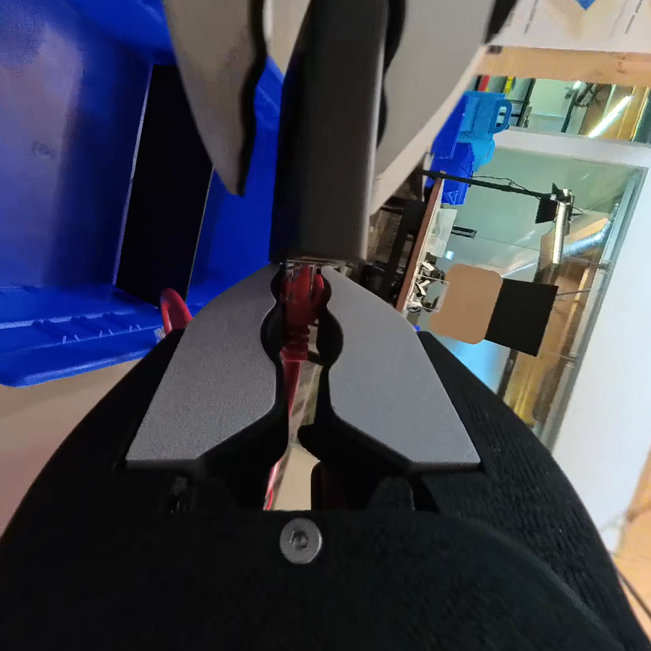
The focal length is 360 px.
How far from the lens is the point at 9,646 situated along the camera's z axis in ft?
0.139

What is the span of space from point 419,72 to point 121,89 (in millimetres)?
257

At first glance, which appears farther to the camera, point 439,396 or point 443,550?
point 439,396

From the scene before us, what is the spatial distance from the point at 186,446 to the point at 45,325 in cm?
18.9

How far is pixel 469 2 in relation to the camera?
3.15 inches

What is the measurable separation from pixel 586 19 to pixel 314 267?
583 millimetres

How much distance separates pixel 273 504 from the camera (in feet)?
14.348

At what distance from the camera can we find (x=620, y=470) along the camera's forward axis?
3.472 m

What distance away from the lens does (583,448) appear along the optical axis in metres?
3.554

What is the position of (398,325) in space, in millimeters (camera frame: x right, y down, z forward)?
(19, -1, 98)

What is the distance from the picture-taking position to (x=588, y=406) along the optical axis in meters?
3.528

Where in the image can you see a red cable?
(298, 328)

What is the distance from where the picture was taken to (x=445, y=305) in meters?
1.704

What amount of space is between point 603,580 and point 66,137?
1.023ft

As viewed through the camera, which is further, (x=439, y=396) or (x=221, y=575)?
(x=439, y=396)

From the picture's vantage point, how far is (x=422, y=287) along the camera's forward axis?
2059mm

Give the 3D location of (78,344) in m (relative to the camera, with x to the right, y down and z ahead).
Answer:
(-0.140, 0.009, 0.194)

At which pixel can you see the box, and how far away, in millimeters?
(331, 125), 73 millimeters
